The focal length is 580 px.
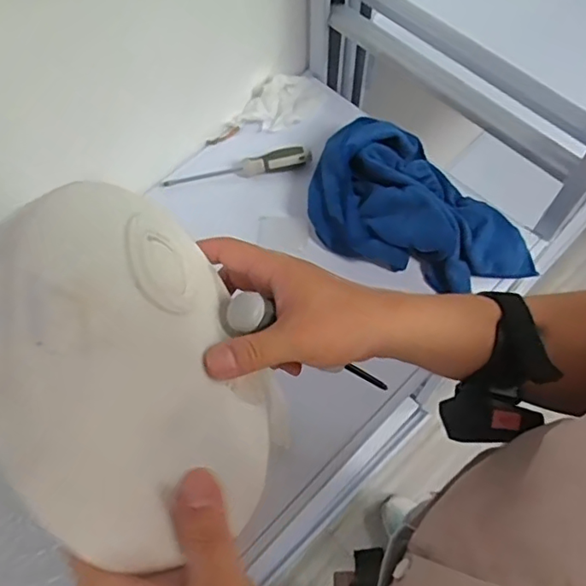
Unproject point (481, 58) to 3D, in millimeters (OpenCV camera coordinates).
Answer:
(230, -286, 701)

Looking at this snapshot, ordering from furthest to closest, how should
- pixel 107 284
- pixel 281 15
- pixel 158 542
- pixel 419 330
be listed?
pixel 281 15 > pixel 419 330 > pixel 107 284 > pixel 158 542

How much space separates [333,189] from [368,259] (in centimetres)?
9.4

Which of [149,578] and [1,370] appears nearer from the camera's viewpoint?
[1,370]

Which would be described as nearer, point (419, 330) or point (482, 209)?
point (419, 330)

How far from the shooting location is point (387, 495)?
147.1 centimetres

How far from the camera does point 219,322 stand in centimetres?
37.5

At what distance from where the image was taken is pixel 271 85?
763 mm

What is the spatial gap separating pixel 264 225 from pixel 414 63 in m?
0.272

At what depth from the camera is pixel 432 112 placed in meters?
0.908

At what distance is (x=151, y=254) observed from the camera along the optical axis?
32.6cm

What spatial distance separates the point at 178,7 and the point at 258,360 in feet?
1.864

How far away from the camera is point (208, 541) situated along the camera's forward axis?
25.2 cm

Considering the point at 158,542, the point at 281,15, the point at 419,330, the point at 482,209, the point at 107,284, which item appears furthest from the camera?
the point at 281,15

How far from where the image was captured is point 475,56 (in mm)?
702

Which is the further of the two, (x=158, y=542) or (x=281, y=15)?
(x=281, y=15)

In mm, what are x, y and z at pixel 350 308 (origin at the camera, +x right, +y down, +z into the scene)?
(36, 10, 355)

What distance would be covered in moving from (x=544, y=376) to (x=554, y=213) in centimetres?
36.1

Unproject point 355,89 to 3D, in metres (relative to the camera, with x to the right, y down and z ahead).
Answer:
(0.098, -0.319, 0.902)

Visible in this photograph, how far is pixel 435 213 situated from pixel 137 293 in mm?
410

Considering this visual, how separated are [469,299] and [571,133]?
0.362 m

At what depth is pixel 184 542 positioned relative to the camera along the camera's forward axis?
251 mm

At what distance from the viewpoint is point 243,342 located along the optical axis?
1.134 feet
